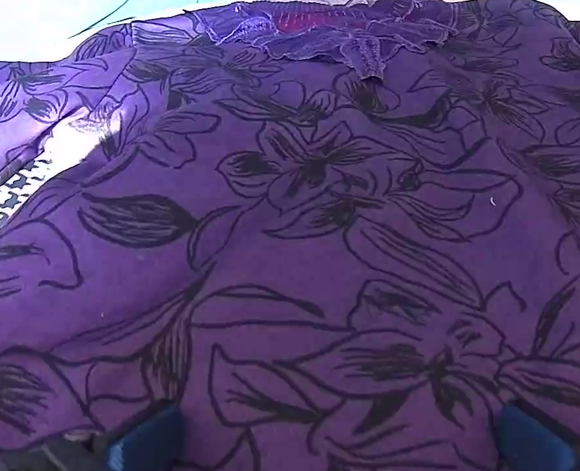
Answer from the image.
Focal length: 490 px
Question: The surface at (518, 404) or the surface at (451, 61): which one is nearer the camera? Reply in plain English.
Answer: The surface at (518, 404) is closer to the camera.

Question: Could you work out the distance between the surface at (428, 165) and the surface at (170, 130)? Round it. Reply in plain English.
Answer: It comes to 14 cm.

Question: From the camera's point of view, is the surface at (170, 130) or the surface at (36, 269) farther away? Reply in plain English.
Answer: The surface at (170, 130), I'd say.

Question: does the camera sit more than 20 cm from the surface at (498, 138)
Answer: yes

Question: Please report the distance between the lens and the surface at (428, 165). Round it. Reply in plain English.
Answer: Maybe 25 cm.

